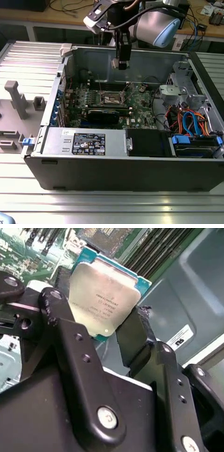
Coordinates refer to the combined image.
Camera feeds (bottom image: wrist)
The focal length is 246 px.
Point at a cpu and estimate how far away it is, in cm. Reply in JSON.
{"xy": [104, 298], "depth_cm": 14.9}
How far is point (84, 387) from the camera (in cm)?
6.7
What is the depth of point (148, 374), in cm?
10.7
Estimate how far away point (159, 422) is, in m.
0.077
